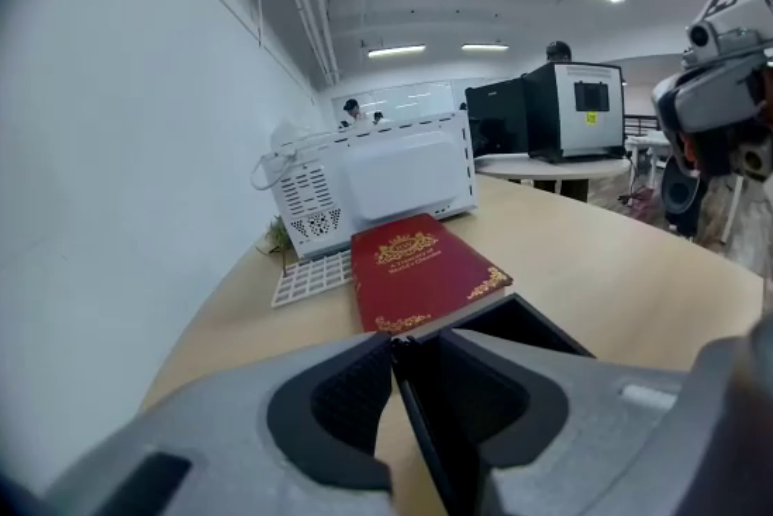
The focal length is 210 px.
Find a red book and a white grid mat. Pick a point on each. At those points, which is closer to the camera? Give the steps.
Red book: pixel (423, 274), depth ≈ 28.4 cm
White grid mat: pixel (314, 277), depth ≈ 41.2 cm
Compare the depths: 28.4 < 41.2
Closer to the camera: red book
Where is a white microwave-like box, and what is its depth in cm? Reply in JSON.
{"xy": [387, 175], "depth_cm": 42.1}
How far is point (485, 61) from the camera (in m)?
4.407
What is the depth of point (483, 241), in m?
0.426
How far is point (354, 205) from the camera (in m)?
0.433
